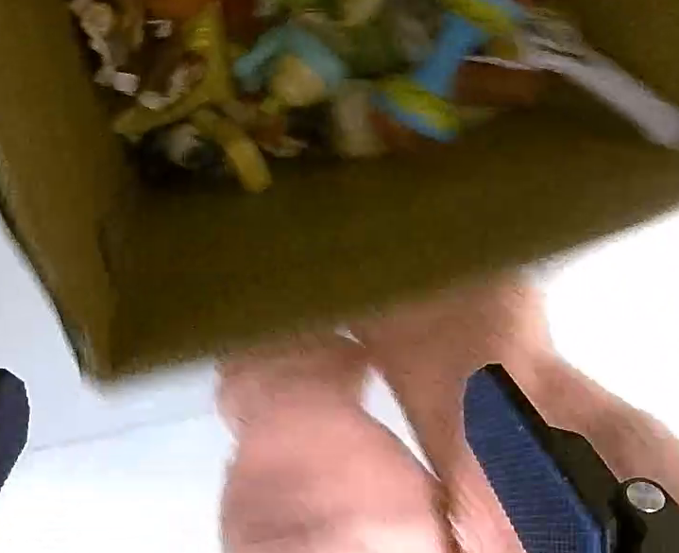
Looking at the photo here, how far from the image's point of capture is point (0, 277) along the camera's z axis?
20.25 inches

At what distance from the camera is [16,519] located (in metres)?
0.608

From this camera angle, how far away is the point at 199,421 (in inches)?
24.40

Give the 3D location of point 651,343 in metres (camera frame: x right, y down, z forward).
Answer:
(0.462, 0.106, 0.765)

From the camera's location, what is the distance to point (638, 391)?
2.609ft

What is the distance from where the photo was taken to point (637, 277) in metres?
0.715

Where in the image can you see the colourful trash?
(321, 52)

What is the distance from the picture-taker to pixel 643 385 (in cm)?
79.4

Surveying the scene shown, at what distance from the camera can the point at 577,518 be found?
7.2 centimetres

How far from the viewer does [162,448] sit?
0.621 m
